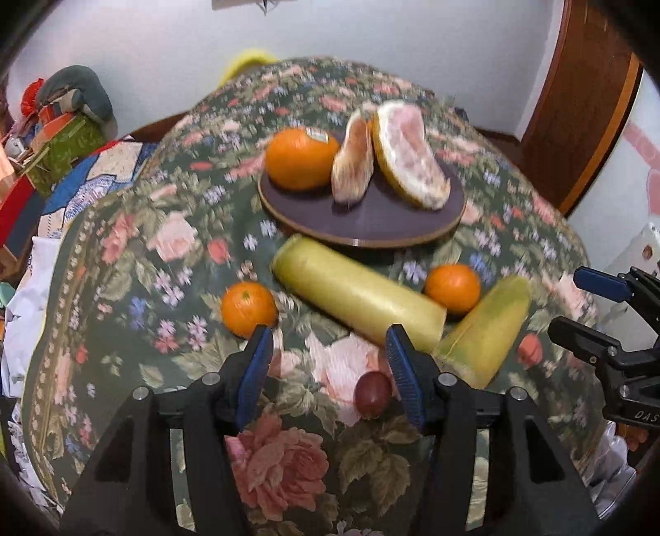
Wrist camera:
Give me the range from the camera to the dark round plate at pixel (372, 223). A rough figure will do. -> 8 inches
Estimate the distance between the camera and the red grape at pixel (373, 394). A rough figure will do. -> 4 inches
Depth of the surface at (505, 199) from the viewer? A rough figure will do. -> 10 inches
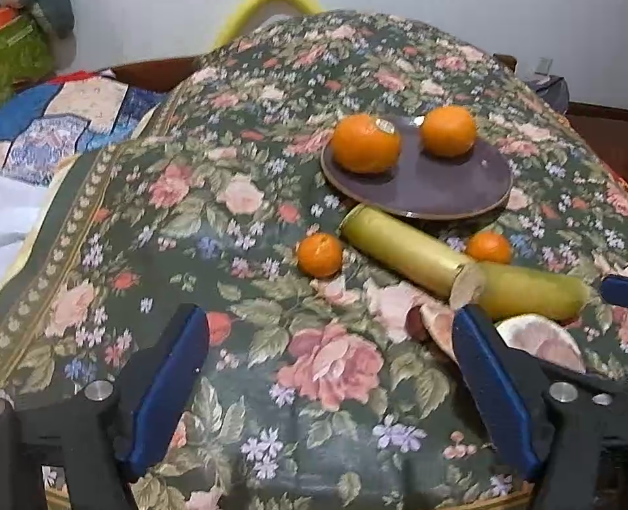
Give me the range from the camera to the peeled pomelo wedge at pixel (538, 342). A rough figure will do. -> 9 inches
Estimate the distance between the camera and the surface at (330, 391). A rough figure will do. -> 9 inches
Depth of the surface at (229, 247) from the viewer? A rough figure will do. -> 12 inches
